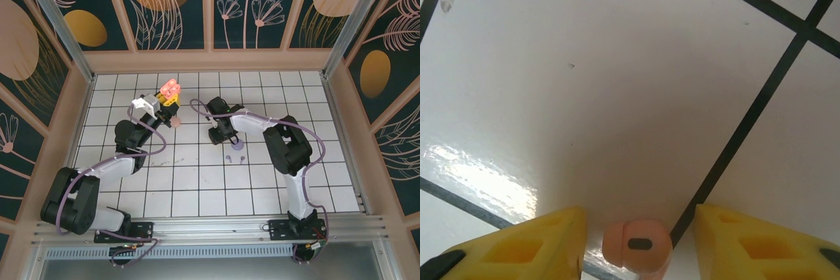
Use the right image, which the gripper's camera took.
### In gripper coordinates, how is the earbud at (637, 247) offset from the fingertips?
Estimate: 0.001 m to the left, 0.001 m down and 0.009 m back.

